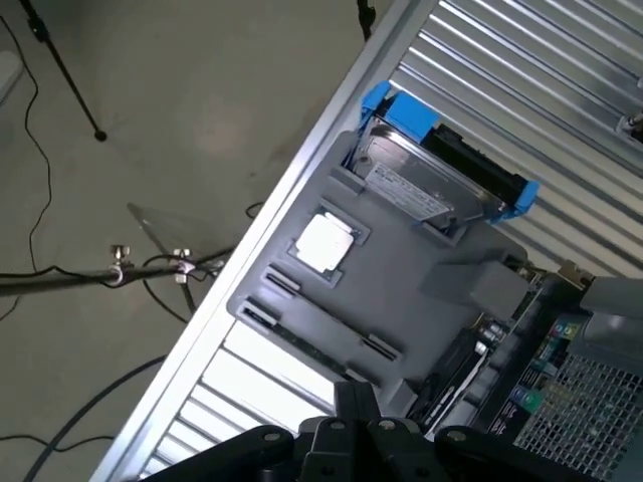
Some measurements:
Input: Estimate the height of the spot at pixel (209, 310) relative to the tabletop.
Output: Around 0.0 centimeters.
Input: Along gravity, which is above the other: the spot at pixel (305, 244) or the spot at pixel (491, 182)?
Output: The spot at pixel (491, 182).
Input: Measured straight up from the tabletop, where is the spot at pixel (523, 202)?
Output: Around 16.0 centimeters.
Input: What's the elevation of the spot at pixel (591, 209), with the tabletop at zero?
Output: Around 0.0 centimeters.
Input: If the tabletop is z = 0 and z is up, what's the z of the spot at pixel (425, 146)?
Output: Around 15.4 centimeters.
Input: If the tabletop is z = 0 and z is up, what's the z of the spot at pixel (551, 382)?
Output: Around 4.8 centimeters.
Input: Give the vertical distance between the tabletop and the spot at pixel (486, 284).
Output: Around 13.9 centimeters.
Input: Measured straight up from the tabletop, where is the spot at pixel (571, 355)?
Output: Around 5.1 centimeters.
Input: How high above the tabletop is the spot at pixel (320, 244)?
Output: Around 2.0 centimeters.
